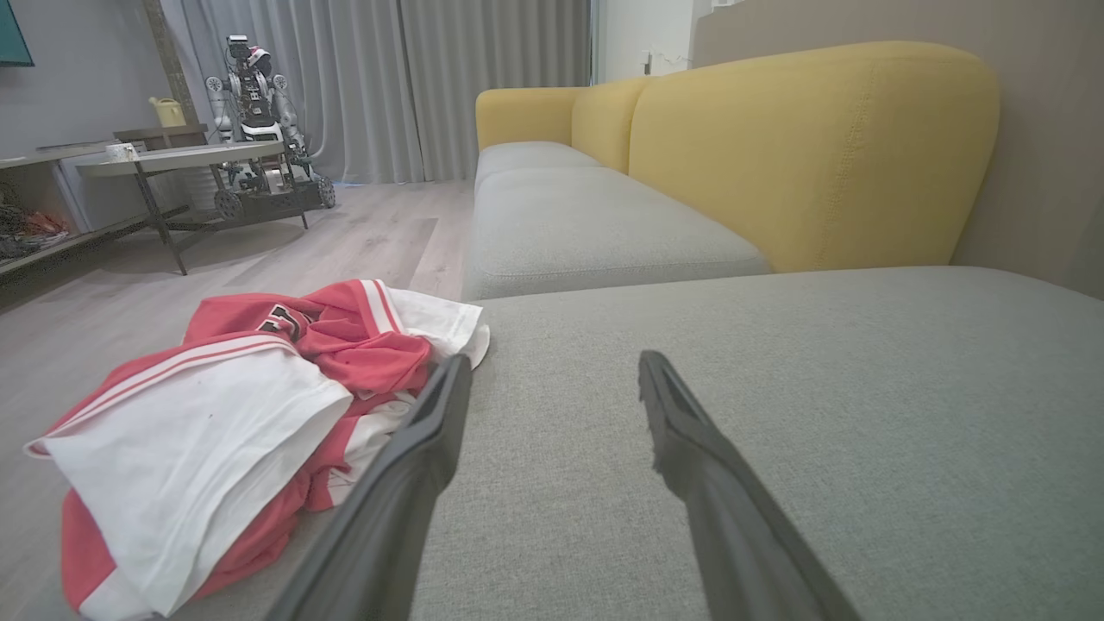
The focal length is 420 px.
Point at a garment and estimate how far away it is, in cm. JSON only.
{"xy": [243, 421], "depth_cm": 22.3}
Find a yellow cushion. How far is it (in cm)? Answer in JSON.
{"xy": [604, 102], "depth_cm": 190.5}
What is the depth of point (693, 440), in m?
0.076
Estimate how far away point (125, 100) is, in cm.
228.4
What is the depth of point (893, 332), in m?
0.394
